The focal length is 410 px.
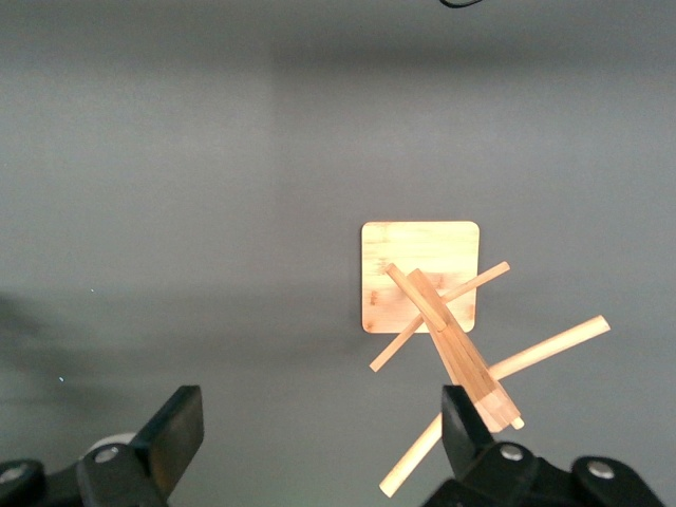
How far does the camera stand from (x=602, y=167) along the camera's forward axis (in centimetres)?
55.4

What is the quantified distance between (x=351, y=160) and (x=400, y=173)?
0.231ft

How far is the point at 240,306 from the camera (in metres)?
0.601

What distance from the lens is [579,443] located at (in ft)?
2.081

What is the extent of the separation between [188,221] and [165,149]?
103 mm

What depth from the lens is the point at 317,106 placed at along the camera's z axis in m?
0.546

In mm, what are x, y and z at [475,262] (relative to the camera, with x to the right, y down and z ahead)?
(189, 10, 573)

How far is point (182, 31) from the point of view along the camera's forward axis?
1.743 ft

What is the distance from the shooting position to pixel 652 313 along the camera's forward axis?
592mm

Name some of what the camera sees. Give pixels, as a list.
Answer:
- rack (433, 306)

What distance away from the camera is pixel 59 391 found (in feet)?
2.075

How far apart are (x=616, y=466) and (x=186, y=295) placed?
1.910 feet

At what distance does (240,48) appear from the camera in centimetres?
53.4

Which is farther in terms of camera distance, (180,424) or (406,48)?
(406,48)

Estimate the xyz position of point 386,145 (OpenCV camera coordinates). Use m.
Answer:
(0.061, -0.149, 0.554)

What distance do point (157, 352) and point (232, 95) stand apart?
0.391 metres

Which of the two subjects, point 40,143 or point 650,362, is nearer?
point 40,143

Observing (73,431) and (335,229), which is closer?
(335,229)
